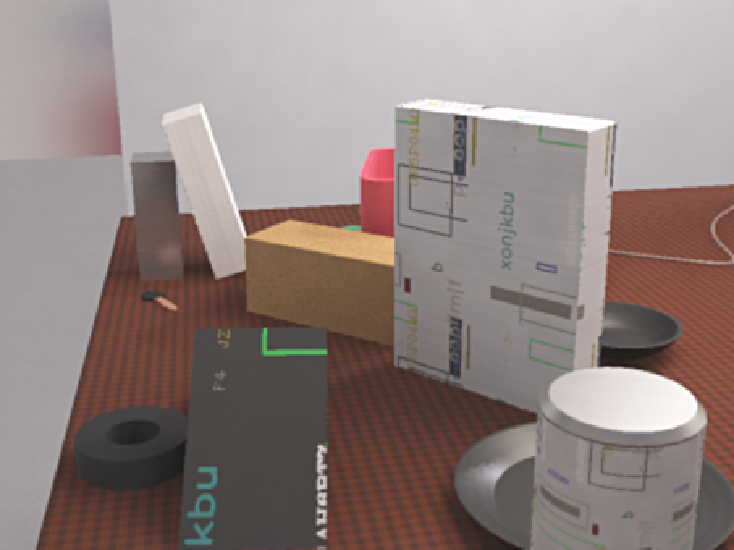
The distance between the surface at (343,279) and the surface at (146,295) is 20.3 centimeters.
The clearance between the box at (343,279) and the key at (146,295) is 6.2 centimeters.
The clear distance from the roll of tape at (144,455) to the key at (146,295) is 21.6 centimeters.
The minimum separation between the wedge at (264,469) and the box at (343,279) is 17.3 centimeters.
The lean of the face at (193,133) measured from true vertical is 0°.
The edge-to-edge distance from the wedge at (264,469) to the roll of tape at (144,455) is 0.7 centimeters.
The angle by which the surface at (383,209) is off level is 90°.
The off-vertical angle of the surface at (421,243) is 0°.
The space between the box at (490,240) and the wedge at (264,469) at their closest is 13.0 centimeters.
